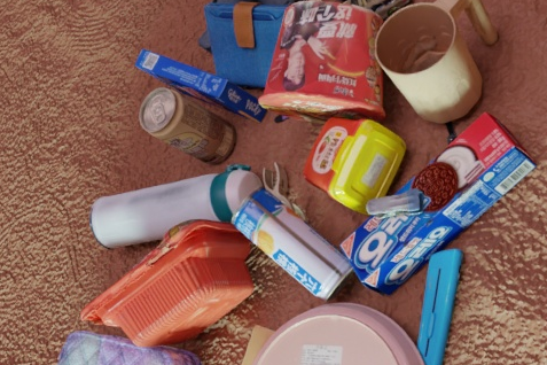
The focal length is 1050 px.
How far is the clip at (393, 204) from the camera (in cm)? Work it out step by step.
Endpoints: (367, 213), (428, 197)
True size ≈ 6.2 cm
Size in the image = √((428 - 367)² + (213 - 197)²) = 63 px
Depth = focal length × true size / size in the image = 1050 × 6.2 / 63 = 103.3 cm
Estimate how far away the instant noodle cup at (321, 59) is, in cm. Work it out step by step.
Endpoints: (258, 98), (383, 98)
True size ≈ 13.4 cm
Size in the image = 383 - 258 = 125 px
Depth = focal length × true size / size in the image = 1050 × 13.4 / 125 = 112.6 cm
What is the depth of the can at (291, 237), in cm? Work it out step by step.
Endpoints: (243, 202), (340, 284)
True size ≈ 13.5 cm
Size in the image = √((340 - 243)² + (284 - 202)²) = 127 px
Depth = focal length × true size / size in the image = 1050 × 13.5 / 127 = 111.6 cm
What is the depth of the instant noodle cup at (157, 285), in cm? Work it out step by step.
Endpoints: (127, 337), (243, 235)
True size ≈ 17.0 cm
Size in the image = √((243 - 127)² + (337 - 235)²) = 154 px
Depth = focal length × true size / size in the image = 1050 × 17.0 / 154 = 115.9 cm
